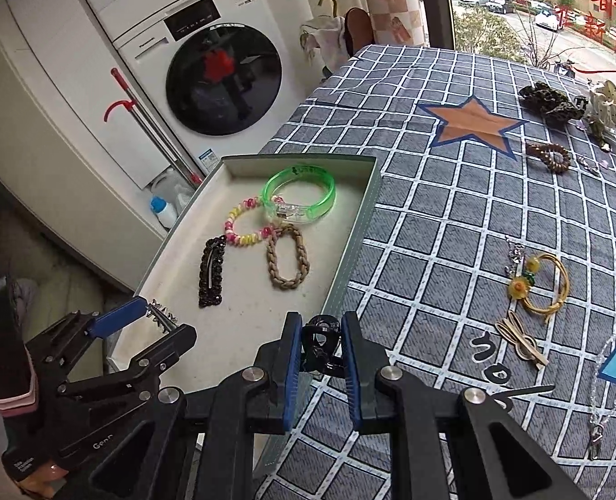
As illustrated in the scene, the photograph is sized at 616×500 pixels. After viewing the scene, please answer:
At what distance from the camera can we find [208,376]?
220mm

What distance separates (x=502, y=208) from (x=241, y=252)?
0.265 metres

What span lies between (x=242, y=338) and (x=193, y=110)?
41.11 inches

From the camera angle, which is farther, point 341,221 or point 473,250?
point 341,221

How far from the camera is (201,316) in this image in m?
0.256

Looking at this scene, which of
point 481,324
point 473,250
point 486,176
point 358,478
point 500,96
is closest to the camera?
point 358,478

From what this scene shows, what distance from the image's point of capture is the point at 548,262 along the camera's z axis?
0.173 m

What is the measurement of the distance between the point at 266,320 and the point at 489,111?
39.0 centimetres

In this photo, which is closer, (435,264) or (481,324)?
(481,324)

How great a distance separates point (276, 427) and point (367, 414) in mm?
25

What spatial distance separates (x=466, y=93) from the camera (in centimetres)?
32.7

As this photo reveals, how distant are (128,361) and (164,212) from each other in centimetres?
89.9

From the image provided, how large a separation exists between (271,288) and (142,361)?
0.440 ft

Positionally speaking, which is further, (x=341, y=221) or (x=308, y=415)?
(x=341, y=221)

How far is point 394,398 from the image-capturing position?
69mm

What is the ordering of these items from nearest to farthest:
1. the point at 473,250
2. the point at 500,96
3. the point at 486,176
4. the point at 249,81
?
the point at 473,250
the point at 486,176
the point at 500,96
the point at 249,81

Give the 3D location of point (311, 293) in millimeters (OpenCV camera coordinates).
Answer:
(3, 37, 233)

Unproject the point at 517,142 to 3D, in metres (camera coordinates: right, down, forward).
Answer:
(0.253, -0.133, 0.248)

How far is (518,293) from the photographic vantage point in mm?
168

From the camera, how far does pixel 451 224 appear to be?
22.6 cm

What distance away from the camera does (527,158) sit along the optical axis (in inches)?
9.19

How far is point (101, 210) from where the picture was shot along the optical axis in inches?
28.02

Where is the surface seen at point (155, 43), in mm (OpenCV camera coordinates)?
(-567, -748, 684)
